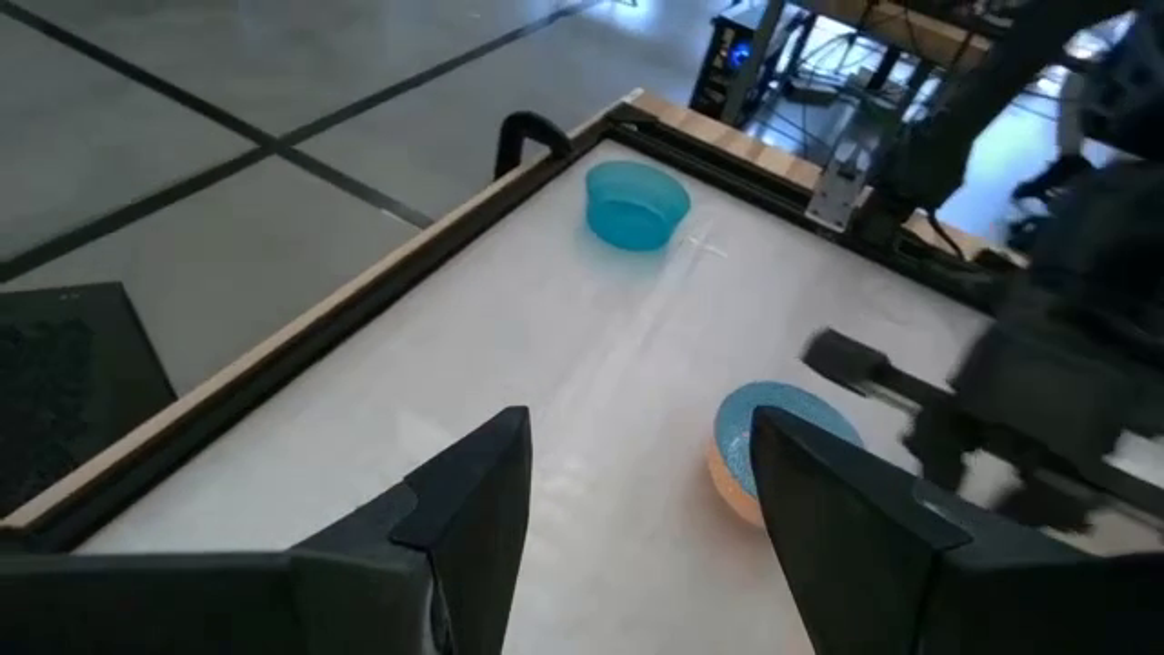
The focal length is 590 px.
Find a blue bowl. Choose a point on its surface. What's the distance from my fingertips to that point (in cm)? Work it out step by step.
Where the fingertips would meet: pixel (642, 436), depth ≈ 11.0 cm
Blue bowl: pixel (637, 199), depth ≈ 67.0 cm
Ahead = object depth - fingertip depth = 67.0 - 11.0 = 56.0 cm
Right of the fingertips ≈ 4.7 cm
Down from the fingertips ≈ -17.1 cm
Total distance = sqrt(ahead^2 + right^2 + down^2) = sqrt(56.0^2 + 4.7^2 + (-17.1)^2) = 58.7 cm
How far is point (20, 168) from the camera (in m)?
1.594
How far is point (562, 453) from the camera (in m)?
0.453
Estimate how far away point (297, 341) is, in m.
0.454
